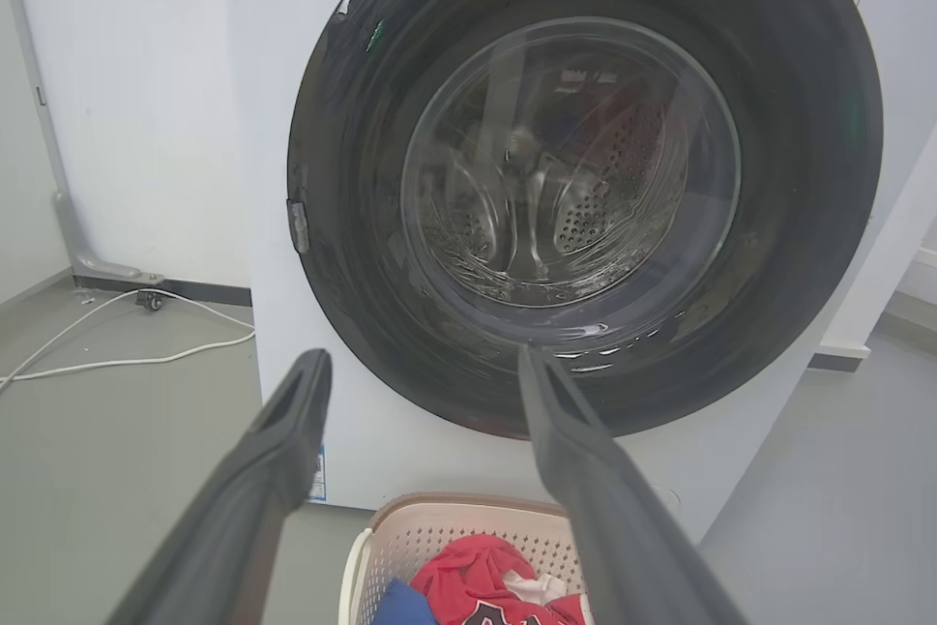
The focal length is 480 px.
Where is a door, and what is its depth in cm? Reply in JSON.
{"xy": [373, 312], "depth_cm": 47.8}
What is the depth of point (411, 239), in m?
0.486
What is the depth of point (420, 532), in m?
0.573
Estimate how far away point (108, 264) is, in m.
1.153
